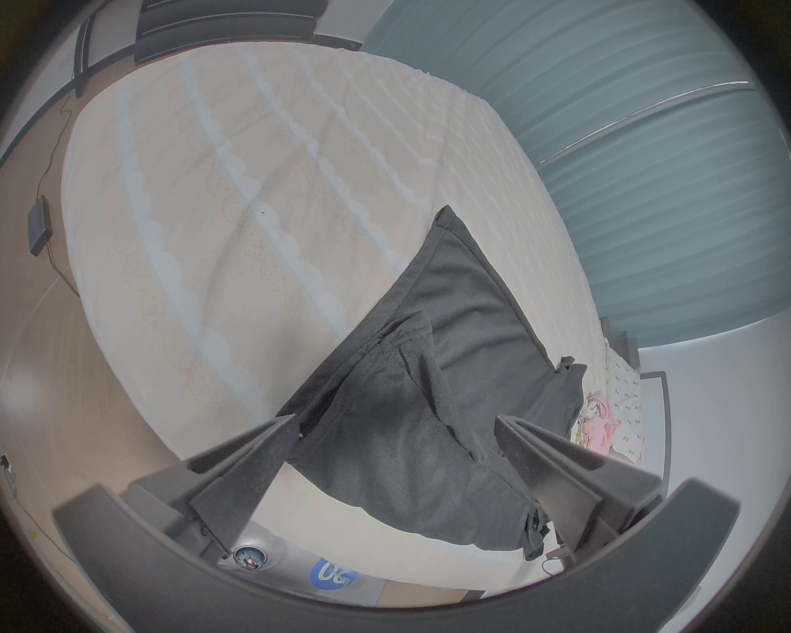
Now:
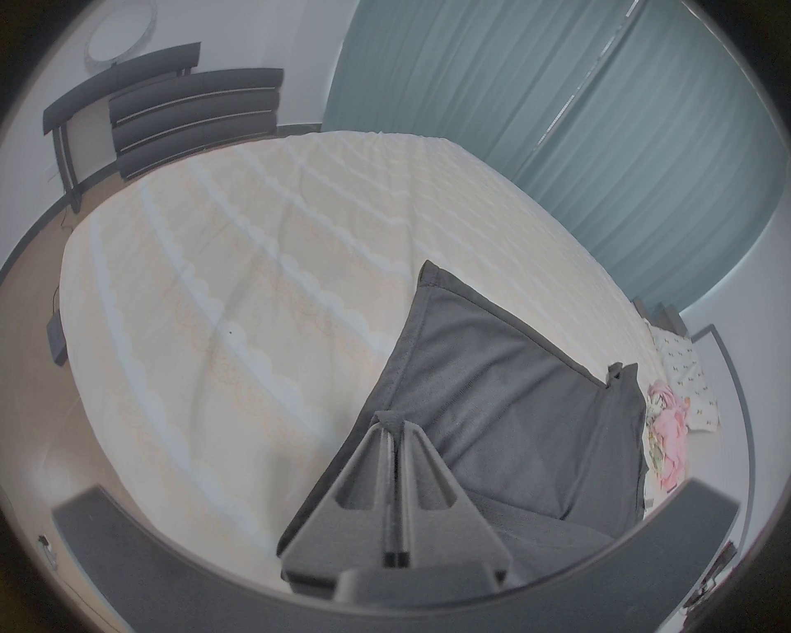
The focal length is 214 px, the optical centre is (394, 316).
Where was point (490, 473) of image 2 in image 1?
[456, 394]
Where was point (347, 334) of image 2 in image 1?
[369, 243]
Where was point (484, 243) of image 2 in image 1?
[494, 211]
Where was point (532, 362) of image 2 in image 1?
[505, 322]
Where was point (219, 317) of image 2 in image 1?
[253, 196]
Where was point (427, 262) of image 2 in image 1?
[446, 207]
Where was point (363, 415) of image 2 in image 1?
[372, 315]
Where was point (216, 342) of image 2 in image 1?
[247, 218]
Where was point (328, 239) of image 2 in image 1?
[365, 156]
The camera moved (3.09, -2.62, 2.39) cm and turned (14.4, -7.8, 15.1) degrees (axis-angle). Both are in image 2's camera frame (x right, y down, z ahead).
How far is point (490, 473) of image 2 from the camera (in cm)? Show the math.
Same point in image 1: (456, 394)
Lens distortion: too large to triangulate
Estimated depth ~ 13.8 cm
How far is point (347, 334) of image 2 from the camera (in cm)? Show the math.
Same point in image 1: (369, 243)
Lens distortion: small
With the camera's turn undone = (369, 243) rotated by (-14.4, 7.8, -15.1) degrees = (388, 304)
Disparity in x = 388 - 347 = 41 px
Pixels from centre = 388 - 394 = -6 px
Depth = (focal length * move right - pixels from centre * move ahead) / disparity = (214 * 3.09 - (-6) * 2.39) / 41 = (661.26 - (-14.34)) / 41 = 675.6 / 41 = 16.5 cm
